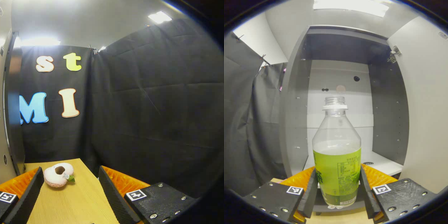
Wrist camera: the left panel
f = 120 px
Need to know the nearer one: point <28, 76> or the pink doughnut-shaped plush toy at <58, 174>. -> the pink doughnut-shaped plush toy at <58, 174>
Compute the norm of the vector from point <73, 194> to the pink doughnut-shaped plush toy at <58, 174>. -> approx. 15.4cm
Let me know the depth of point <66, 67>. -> approx. 99.0cm
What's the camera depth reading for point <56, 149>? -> approx. 84.0cm
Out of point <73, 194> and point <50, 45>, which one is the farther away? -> point <50, 45>
